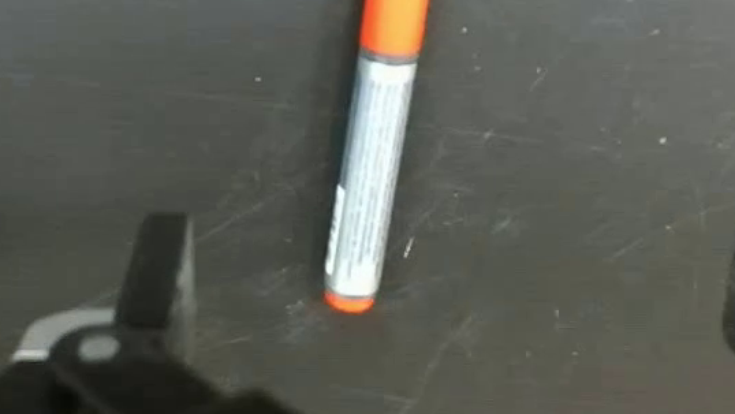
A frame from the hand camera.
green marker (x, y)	not in view
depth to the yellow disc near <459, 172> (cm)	not in the image
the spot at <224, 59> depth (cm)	30.3
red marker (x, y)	<373, 148>
